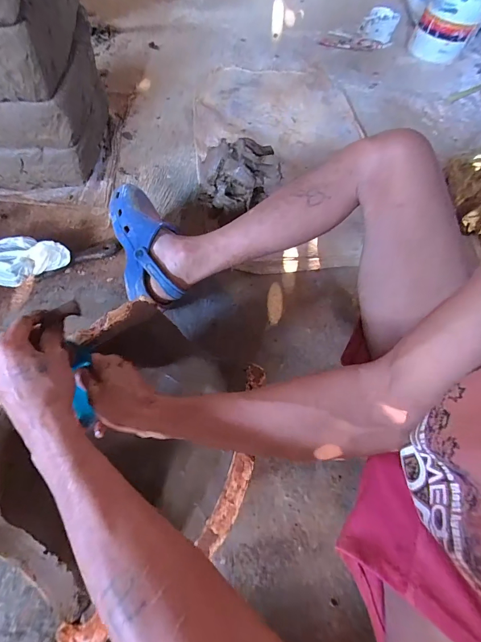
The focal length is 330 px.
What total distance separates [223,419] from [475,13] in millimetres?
1316

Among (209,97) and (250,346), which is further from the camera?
(209,97)

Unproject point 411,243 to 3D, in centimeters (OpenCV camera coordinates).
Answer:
(26.1, -12.6, 54.8)

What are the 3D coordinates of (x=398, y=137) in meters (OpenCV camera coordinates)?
(0.236, -0.284, 0.516)

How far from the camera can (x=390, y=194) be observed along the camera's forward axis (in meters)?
0.524

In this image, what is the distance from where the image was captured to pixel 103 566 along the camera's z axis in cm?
24.3

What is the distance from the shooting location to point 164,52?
0.985 m

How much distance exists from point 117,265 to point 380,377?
0.505m

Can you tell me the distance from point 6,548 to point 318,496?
41.7cm

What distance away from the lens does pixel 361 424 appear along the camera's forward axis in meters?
0.355

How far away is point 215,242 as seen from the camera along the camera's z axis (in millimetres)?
551

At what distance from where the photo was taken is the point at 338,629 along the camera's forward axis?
498 mm

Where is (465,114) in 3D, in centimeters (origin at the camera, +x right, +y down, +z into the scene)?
(62.7, -59.3, 97.2)

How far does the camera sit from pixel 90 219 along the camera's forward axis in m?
0.672

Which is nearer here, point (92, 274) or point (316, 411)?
point (316, 411)

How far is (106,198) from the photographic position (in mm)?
697

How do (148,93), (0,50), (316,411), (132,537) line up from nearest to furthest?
(132,537) < (316,411) < (0,50) < (148,93)

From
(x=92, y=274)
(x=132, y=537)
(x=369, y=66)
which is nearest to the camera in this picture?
(x=132, y=537)

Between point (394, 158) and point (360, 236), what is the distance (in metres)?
0.241

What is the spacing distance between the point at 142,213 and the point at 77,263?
0.576 ft

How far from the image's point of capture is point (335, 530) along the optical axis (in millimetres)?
539

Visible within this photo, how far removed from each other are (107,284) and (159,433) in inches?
13.85
